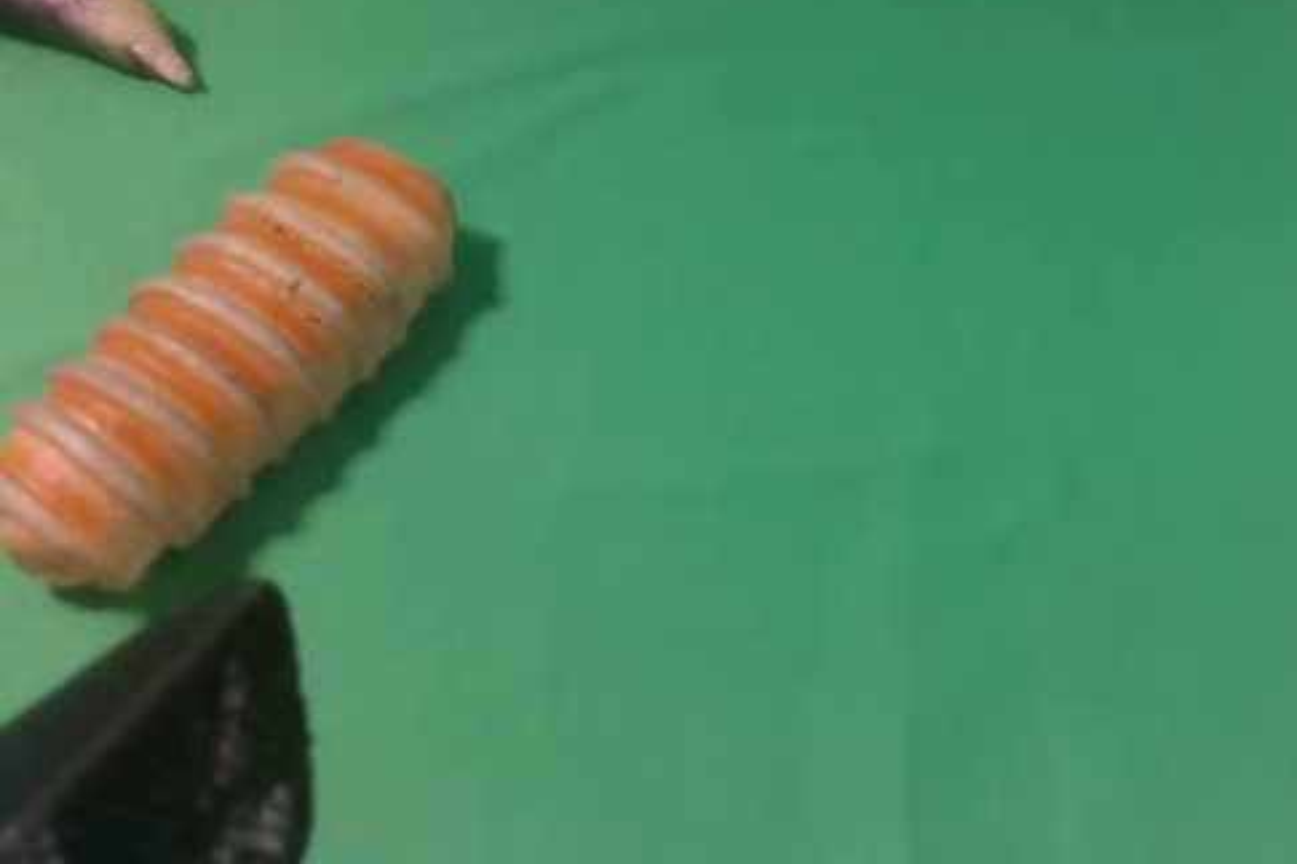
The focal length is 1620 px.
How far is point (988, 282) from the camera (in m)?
0.491
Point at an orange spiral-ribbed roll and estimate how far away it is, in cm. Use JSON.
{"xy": [282, 303], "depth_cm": 42.9}
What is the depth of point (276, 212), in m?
0.446
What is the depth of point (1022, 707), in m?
0.393
